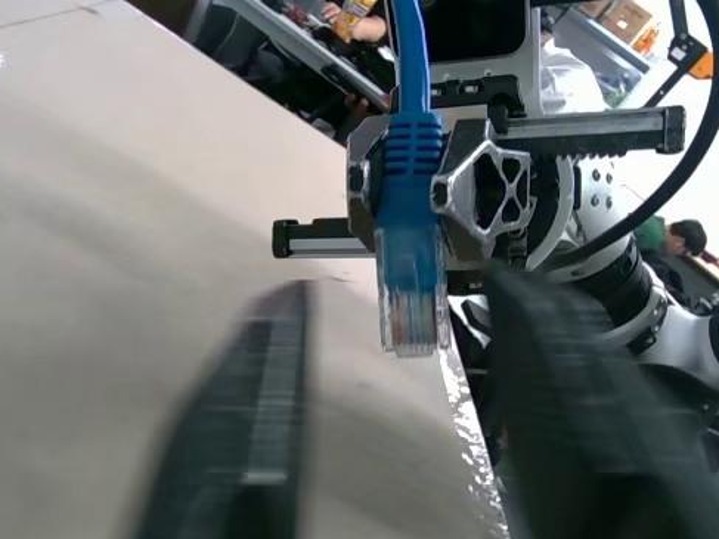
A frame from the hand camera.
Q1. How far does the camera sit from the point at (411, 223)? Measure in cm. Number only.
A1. 10.8

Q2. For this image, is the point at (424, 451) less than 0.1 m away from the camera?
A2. no

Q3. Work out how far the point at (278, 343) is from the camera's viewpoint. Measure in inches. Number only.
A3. 3.0

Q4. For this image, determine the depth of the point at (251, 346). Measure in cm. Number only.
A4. 7.5

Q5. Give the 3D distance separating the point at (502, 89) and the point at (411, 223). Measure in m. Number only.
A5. 0.078

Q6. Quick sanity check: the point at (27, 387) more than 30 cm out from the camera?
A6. no

